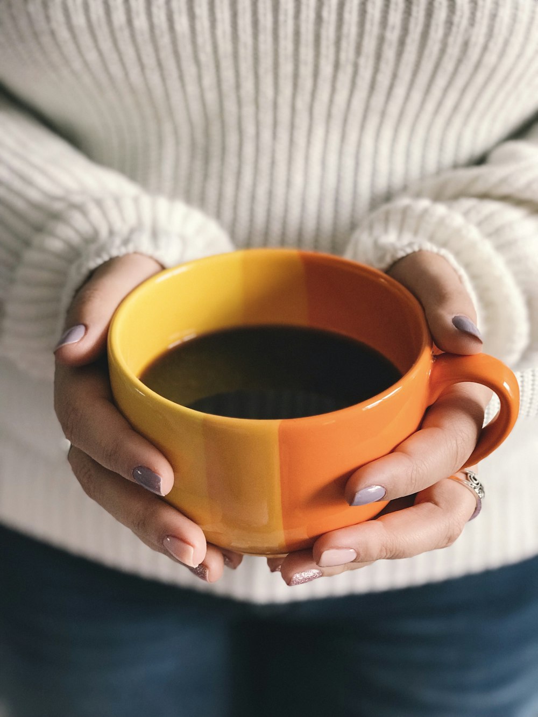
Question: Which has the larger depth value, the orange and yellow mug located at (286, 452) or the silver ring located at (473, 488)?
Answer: silver ring

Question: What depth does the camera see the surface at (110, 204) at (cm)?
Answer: 43.9

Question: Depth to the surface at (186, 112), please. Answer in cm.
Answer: 49.4

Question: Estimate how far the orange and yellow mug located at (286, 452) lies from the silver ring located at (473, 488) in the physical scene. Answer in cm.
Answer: 10.5

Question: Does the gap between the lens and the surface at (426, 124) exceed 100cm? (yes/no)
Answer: No

